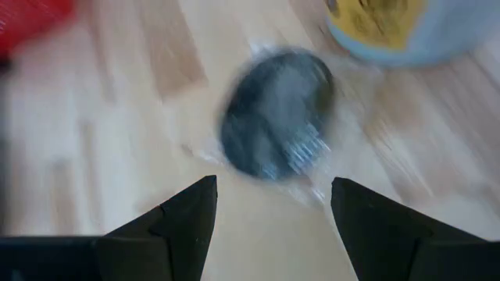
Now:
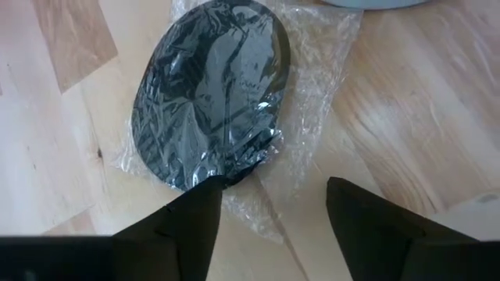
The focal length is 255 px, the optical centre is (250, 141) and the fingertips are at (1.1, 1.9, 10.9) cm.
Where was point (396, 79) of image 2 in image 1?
[408, 113]
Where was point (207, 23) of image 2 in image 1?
[277, 66]
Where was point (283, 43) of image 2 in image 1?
[330, 83]
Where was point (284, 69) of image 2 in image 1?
[331, 101]
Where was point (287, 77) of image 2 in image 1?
[332, 107]
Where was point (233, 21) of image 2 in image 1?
[295, 66]
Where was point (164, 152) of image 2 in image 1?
[242, 151]
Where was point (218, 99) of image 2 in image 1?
[282, 117]
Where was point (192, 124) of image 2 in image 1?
[262, 132]
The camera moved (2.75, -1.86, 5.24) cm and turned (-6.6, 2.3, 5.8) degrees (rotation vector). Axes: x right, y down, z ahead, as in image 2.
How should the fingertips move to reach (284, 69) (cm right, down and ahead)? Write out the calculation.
In image 1: (331, 101)
Lens distortion: small
Corrected for the turn = (331, 101) rotated by (6.6, -2.3, -5.8) degrees = (316, 63)
Shift in x = 316 - 284 = 32 px
Pixels from centre = 316 - 250 = 66 px
Depth = (focal length * move right - pixels from centre * move ahead) / shift = (255 * 2.75 - 66 * 5.24) / 32 = (701.25 - 345.84) / 32 = 355.41 / 32 = 11.1 cm
Right of the camera = (x - centre x) * depth / focal length = (284 - 250) * 11.1 / 255 = 1.5 cm
Down from the camera = (y - centre y) * depth / focal length = (69 - 141) * 11.1 / 255 = -3.1 cm
From the fingertips = (right, down, depth) - fingertips = (1.5, -3.1, 11.1) - (1.1, 1.9, 10.9) = (0.4, -5.0, 0.2) cm
If I closed now, would that point be between the fingertips? no
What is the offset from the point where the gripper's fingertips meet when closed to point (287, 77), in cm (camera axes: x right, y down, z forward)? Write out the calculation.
In image 1: (332, 107)
Lens distortion: small
Corrected for the turn = (332, 107) rotated by (6.6, -2.3, -5.8) degrees = (317, 69)
Shift in x = 317 - 287 = 30 px
Pixels from centre = 317 - 250 = 67 px
Depth = (focal length * move right - pixels from centre * move ahead) / shift = (255 * 2.75 - 67 * 5.24) / 30 = (701.25 - 351.08) / 30 = 350.17 / 30 = 11.7 cm
Right of the camera = (x - centre x) * depth / focal length = (287 - 250) * 11.7 / 255 = 1.7 cm
Down from the camera = (y - centre y) * depth / focal length = (77 - 141) * 11.7 / 255 = -2.9 cm
From the fingertips = (right, down, depth) - fingertips = (1.7, -2.9, 11.7) - (1.1, 1.9, 10.9) = (0.6, -4.8, 0.8) cm
If I closed now, would that point be between the fingertips? no
